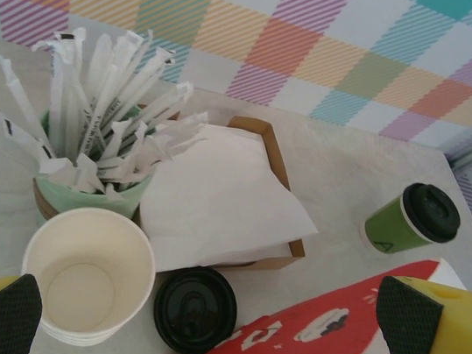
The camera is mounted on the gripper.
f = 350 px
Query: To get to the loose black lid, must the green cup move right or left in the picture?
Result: right
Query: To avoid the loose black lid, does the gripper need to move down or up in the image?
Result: up
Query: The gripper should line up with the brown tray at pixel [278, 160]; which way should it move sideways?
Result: right
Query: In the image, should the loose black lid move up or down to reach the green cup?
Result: up
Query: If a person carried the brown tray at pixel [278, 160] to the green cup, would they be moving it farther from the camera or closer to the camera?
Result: closer
